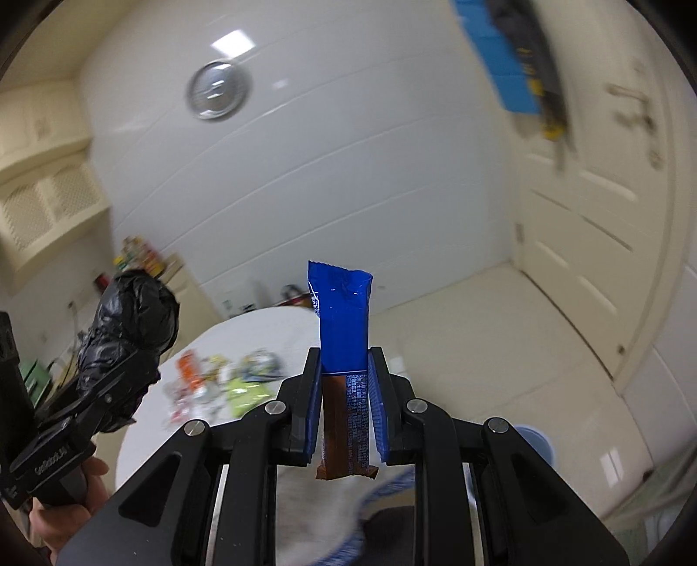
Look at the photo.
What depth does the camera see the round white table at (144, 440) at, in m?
approx. 0.36 m
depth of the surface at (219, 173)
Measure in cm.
approx. 103 cm
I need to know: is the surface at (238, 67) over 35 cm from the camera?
yes
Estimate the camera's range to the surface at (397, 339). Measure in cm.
approx. 126 cm
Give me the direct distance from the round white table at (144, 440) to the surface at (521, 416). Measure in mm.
approx. 1088 mm
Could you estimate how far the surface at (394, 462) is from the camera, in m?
approx. 0.06 m
